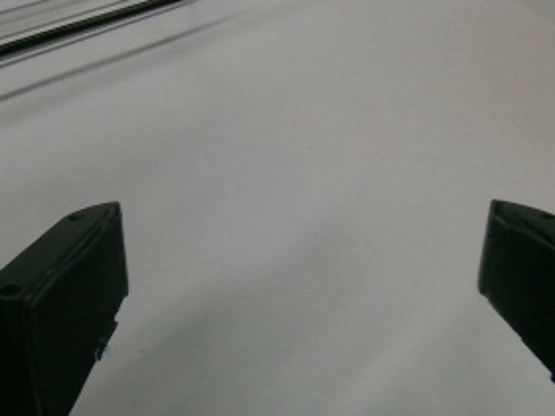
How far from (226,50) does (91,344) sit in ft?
0.55

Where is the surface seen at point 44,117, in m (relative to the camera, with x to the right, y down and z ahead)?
(-0.094, -0.037, 0.168)

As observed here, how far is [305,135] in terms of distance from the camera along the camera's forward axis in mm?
184

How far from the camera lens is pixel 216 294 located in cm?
13.8

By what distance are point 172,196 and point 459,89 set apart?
0.502ft

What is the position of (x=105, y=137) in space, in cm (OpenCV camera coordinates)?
(-6.9, -2.8, 16.7)

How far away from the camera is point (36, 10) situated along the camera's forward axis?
20.4cm

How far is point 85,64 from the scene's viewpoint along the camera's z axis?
188 millimetres

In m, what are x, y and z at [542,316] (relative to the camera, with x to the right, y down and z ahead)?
(0.047, 0.020, 0.079)

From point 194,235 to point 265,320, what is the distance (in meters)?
0.04

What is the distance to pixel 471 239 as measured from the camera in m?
0.17

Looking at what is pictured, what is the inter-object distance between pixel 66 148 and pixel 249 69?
0.09 meters

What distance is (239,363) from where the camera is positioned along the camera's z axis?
0.418ft

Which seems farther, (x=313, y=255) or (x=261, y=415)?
(x=313, y=255)

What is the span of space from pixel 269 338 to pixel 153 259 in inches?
1.81

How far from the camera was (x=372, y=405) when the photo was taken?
0.13m

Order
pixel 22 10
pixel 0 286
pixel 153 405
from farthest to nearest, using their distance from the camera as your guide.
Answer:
pixel 22 10
pixel 153 405
pixel 0 286

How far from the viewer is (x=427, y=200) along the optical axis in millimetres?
174

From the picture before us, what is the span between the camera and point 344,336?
5.41 inches

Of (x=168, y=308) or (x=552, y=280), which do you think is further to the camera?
(x=168, y=308)

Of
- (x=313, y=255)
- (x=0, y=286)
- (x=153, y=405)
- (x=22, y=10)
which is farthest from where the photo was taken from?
(x=22, y=10)

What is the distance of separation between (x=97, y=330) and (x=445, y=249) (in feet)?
0.42

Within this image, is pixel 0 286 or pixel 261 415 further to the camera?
pixel 261 415
